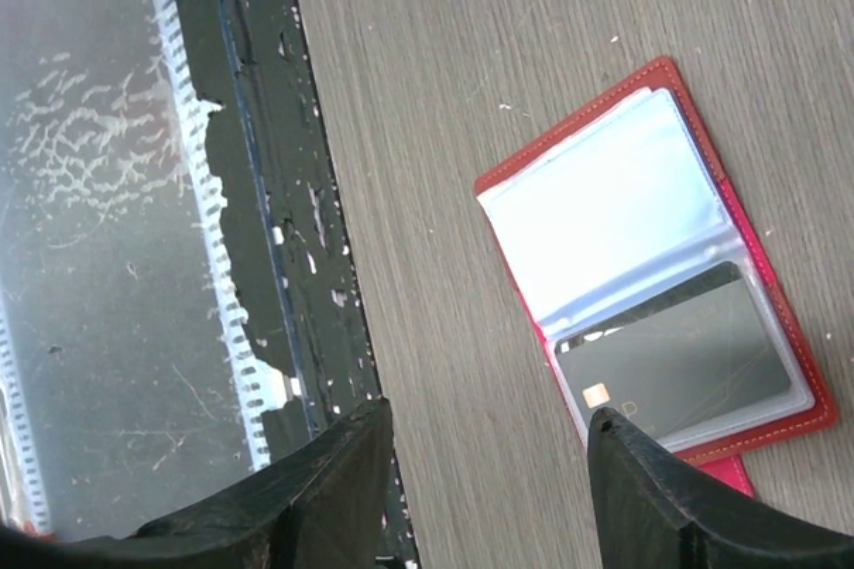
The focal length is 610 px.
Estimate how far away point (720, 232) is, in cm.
23.3
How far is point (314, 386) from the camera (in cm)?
37.5
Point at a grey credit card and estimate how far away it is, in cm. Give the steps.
Location: (679, 363)
Endpoints: (579, 409), (762, 323)
Apparent size = √((762 - 579)² + (409 - 323)²) = 202 px
True size ≈ 8.3 cm
Distance from the camera = focal length · true size / apparent size = 610 · 8.3 / 202 = 25.1 cm
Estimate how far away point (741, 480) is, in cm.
24.6
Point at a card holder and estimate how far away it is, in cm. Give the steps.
Location: (633, 253)
Endpoints: (567, 118), (726, 457)
Apparent size = √((726 - 567)² + (457 - 118)²) = 374 px
True size ≈ 15.8 cm
Distance from the camera = focal length · true size / apparent size = 610 · 15.8 / 374 = 25.8 cm
